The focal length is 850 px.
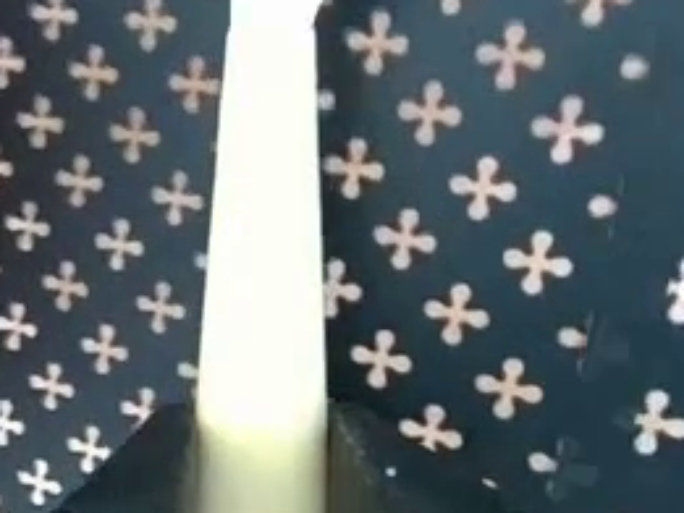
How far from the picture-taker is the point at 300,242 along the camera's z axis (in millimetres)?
104

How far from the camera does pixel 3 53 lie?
12.5cm

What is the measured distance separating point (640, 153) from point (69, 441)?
0.090 m

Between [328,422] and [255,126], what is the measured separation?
0.122ft

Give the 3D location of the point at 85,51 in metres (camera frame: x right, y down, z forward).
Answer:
(-0.038, -0.031, 0.122)

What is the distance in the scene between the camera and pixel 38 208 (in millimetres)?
126

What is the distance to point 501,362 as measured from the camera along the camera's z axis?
0.374 feet

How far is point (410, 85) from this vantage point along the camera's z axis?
11.2cm

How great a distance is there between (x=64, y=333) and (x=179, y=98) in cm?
4.1

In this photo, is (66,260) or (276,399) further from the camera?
(66,260)

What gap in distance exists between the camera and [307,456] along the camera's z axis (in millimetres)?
102

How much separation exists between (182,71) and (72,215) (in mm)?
28

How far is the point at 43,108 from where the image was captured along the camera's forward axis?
0.124 metres

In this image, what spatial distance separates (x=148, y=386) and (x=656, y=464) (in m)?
0.068

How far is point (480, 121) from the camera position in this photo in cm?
11.1

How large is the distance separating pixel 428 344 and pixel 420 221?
0.053ft

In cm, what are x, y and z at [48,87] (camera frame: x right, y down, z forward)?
(-4.4, -2.6, 12.4)

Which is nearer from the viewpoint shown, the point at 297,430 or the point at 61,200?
the point at 297,430

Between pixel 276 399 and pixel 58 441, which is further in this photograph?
pixel 58 441

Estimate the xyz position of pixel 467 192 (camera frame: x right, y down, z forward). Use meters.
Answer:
(0.015, -0.008, 0.113)

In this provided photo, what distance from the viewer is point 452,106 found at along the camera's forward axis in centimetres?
11.1
